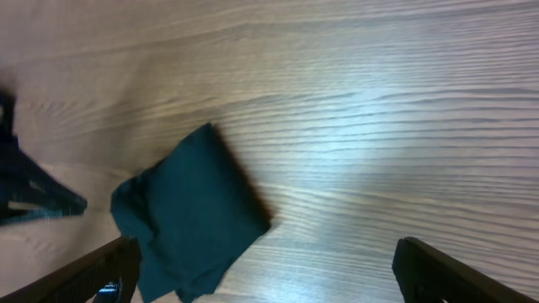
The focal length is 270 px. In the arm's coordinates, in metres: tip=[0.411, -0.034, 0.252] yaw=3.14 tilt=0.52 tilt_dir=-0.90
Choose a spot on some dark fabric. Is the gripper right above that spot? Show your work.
Dark fabric: at (186, 206)
Where the gripper would land: (338, 172)
Offset right in the picture: about -0.207 m
Offset up in the picture: about -0.053 m
Picture right, in the arm's axes = (cos(yaw), sin(yaw)) = (cos(3.14), sin(3.14)) = (-1.000, 0.002)
Picture up, in the arm's axes = (-sin(yaw), cos(yaw)) = (-0.002, -1.000)
Move = offset right * picture right + offset up * picture up = -0.207 * (-1.000, 0.002) + (-0.053) * (-0.002, -1.000) = (0.207, 0.053) m
Target = tip + move = (0.411, -0.034) + (0.207, 0.053) = (0.618, 0.019) m
Length of the move = sqrt(0.207^2 + 0.053^2) = 0.214 m
Lined up (within 0.02 m)? 0.214 >= 0.02, so no
